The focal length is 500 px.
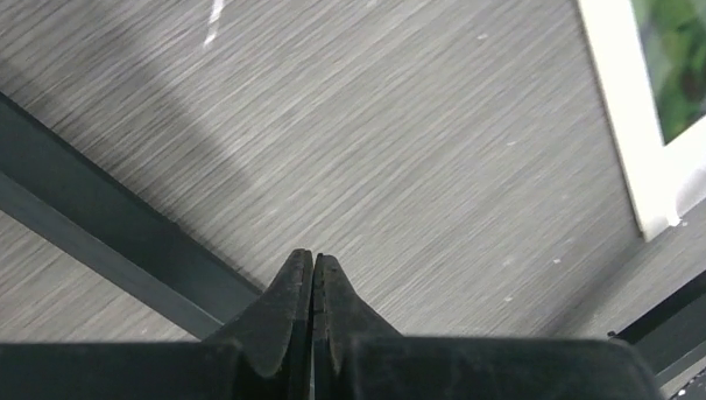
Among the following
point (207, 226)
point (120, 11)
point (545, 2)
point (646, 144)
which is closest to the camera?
point (120, 11)

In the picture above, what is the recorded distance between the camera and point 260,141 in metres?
0.196

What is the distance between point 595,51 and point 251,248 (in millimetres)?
186

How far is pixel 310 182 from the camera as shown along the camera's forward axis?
21.0 cm

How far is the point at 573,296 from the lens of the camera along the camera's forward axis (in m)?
0.294

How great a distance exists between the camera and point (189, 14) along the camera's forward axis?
172 millimetres

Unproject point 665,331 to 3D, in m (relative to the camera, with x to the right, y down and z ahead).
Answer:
(0.154, 0.065, 0.258)

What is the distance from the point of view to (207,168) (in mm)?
191

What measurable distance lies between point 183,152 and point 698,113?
272mm

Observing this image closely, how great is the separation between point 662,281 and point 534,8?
198 mm

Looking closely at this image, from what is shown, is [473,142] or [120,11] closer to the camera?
[120,11]

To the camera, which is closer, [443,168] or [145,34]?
[145,34]

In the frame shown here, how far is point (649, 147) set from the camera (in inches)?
10.99

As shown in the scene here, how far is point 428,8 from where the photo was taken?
207 mm

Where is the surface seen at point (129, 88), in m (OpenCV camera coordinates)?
(-0.079, -0.039, 0.171)

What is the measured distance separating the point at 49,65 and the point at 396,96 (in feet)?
0.428

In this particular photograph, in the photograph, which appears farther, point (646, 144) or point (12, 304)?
point (646, 144)

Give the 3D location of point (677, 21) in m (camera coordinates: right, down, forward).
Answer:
(0.160, -0.088, 0.259)

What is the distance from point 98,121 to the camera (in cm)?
17.0

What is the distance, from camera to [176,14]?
0.170 m

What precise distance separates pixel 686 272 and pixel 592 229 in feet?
0.310

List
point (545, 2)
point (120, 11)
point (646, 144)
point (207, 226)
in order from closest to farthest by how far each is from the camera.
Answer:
point (120, 11), point (207, 226), point (545, 2), point (646, 144)

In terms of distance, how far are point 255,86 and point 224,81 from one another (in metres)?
0.012
